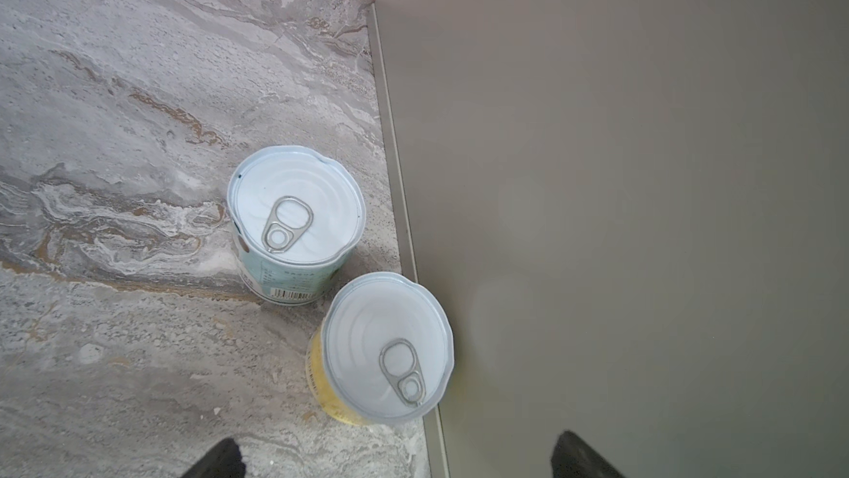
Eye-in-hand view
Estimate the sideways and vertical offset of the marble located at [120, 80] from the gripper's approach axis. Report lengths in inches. Left by 7.7 in and up by 3.8 in
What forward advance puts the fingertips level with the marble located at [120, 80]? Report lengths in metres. About 0.209 m
